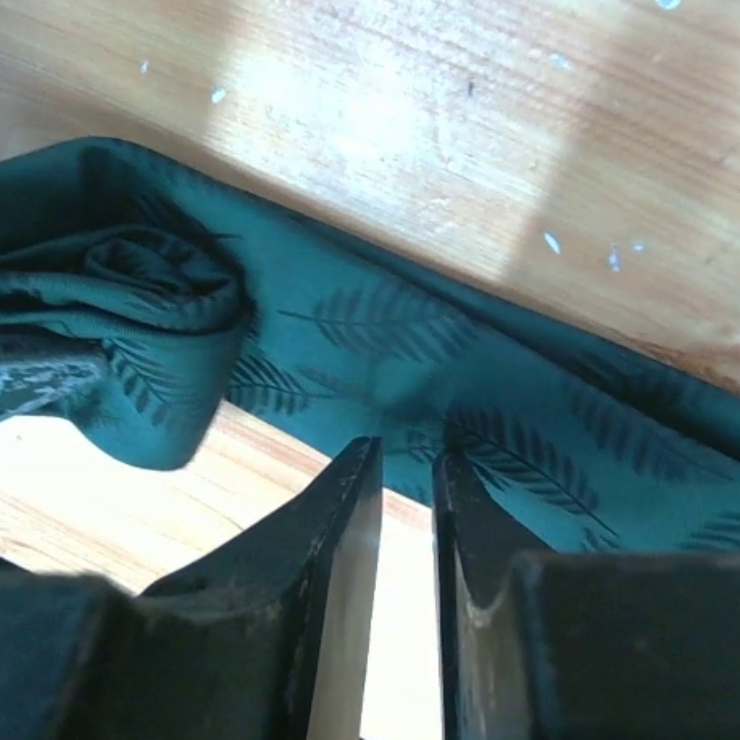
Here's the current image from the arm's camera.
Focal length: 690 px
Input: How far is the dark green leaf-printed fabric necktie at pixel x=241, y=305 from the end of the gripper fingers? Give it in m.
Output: approx 0.046 meters
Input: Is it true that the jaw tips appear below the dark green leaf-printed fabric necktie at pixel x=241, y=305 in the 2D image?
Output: yes
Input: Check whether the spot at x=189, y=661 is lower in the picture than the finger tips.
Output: yes
